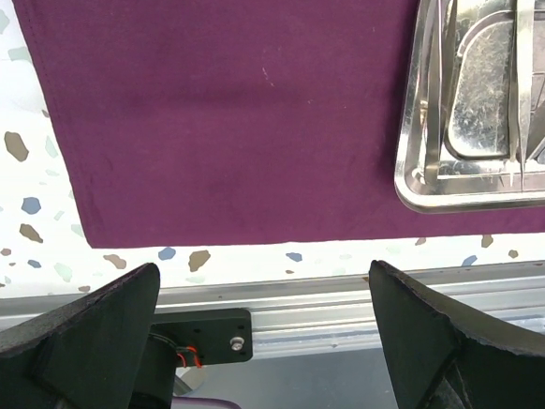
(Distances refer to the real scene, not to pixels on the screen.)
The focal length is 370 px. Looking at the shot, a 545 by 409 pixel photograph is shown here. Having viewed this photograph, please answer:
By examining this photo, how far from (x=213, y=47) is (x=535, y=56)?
0.202 m

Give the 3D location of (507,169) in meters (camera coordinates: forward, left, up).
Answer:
(0.268, -0.178, 0.027)

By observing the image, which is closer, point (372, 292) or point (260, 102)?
point (372, 292)

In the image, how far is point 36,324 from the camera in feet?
0.287

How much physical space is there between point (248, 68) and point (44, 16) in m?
0.110

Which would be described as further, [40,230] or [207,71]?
[40,230]

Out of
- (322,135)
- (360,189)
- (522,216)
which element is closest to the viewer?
(322,135)

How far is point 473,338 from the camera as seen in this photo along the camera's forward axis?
0.071m

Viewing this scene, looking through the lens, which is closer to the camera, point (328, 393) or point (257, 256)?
point (257, 256)

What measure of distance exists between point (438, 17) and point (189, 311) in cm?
29.9

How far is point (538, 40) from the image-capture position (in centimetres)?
21.9

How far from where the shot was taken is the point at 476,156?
0.854 feet

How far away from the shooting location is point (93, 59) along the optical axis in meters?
0.208

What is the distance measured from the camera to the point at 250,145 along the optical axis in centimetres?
24.5

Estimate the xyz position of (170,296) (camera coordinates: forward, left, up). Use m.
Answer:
(0.323, 0.089, -0.081)

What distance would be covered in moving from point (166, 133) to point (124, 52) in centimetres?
5.2

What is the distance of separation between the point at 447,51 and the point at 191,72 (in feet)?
0.509

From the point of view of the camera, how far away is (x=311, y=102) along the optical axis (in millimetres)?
231

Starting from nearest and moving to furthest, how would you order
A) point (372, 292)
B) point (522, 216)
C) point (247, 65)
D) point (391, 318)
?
point (391, 318) < point (372, 292) < point (247, 65) < point (522, 216)

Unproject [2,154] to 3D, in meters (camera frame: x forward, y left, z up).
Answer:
(0.236, 0.172, 0.032)

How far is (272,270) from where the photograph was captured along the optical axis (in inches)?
12.42

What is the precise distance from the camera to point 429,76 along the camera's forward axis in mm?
225

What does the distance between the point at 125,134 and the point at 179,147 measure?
0.034 metres
